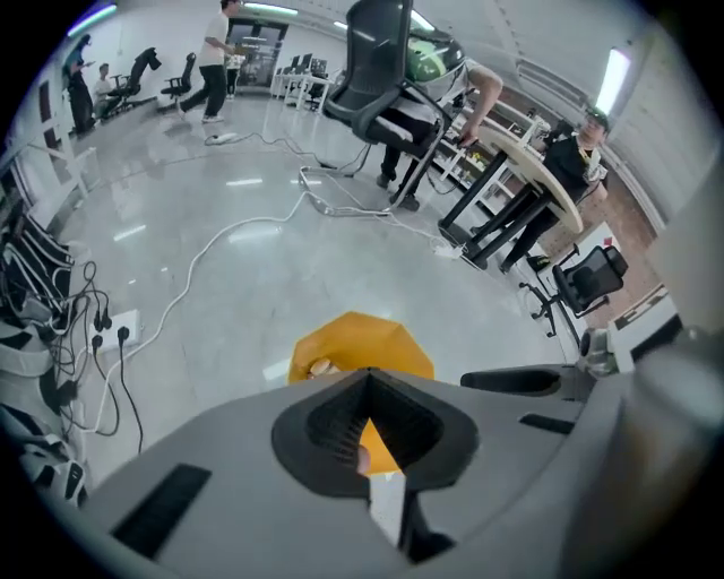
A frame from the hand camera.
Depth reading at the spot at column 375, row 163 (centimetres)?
158.4 cm.
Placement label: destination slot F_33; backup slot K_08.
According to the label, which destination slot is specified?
Slot F_33
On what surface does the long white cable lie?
A shiny grey floor
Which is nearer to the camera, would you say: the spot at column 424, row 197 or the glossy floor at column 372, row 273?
The glossy floor at column 372, row 273.
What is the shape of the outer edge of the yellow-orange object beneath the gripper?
Its outer edge is angular, with several straight sides like a polygon.
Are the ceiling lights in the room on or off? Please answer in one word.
On
